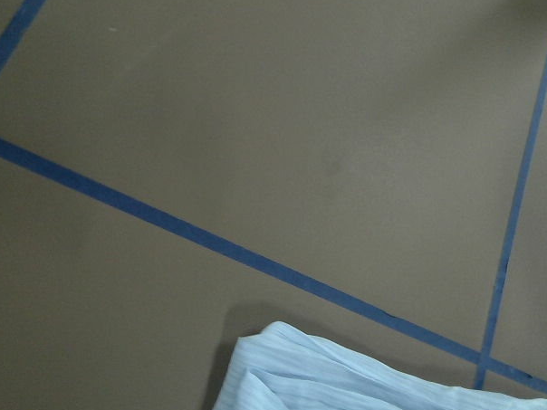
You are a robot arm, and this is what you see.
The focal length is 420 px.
Operator: I want the one farther from the camera, the point at (81, 263) or the point at (526, 353). Answer in a sentence.
Robot: The point at (526, 353) lies farther out.
Operator: Tell me the distance from the viewpoint to the point at (154, 87). Tell me briefly.
Robot: Maybe 27.5 centimeters.
Operator: What distance is the point at (17, 383) from the camera at? Answer in a sentence.
Robot: The point at (17, 383) sits about 22.7 centimeters away.
